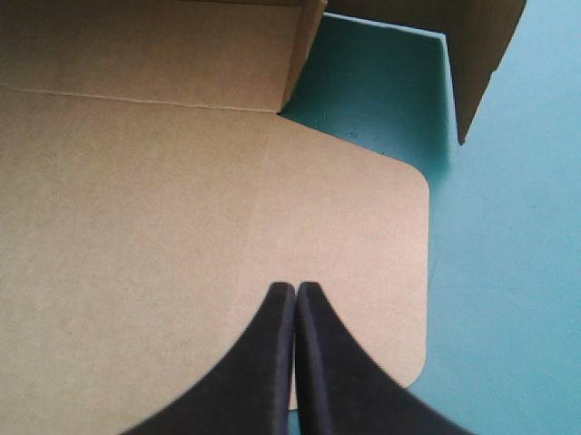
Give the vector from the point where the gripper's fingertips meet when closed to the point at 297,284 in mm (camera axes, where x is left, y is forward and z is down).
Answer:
(-3, 113, 14)

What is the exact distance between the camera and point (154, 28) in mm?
328

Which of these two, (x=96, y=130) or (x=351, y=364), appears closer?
(x=351, y=364)

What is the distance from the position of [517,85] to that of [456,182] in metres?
0.083

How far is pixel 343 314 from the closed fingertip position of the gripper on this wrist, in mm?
111

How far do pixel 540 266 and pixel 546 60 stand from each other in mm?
143

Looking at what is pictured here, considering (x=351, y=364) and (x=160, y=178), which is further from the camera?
(x=160, y=178)

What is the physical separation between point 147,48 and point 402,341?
0.255 m

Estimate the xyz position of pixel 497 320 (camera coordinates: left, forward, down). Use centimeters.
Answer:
(-10.1, 22.1, 6.1)

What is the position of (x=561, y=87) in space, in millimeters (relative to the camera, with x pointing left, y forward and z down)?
(-169, 281, -68)

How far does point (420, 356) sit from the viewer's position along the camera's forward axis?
0.709 feet

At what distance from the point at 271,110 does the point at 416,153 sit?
0.309 ft

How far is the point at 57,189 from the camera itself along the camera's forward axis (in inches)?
10.73

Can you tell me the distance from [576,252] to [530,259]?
2.4cm

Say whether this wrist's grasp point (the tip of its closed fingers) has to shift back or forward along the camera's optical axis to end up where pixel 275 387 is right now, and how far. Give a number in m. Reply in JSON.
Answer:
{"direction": "back", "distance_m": 0.050}

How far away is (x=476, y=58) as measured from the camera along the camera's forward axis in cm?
24.2

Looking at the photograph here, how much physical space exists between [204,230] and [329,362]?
0.595 feet

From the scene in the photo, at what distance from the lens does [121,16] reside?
33.6cm

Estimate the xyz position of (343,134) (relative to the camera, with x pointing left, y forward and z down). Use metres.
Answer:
(-0.033, 0.278, -0.038)

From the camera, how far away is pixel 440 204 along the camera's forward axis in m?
0.251

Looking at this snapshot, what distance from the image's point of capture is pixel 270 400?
68mm

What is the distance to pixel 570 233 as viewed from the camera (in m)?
0.238

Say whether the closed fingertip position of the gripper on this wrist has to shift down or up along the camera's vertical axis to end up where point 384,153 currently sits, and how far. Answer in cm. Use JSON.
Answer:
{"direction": "up", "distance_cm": 5.8}

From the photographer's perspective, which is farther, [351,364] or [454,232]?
[454,232]

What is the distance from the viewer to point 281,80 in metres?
0.299
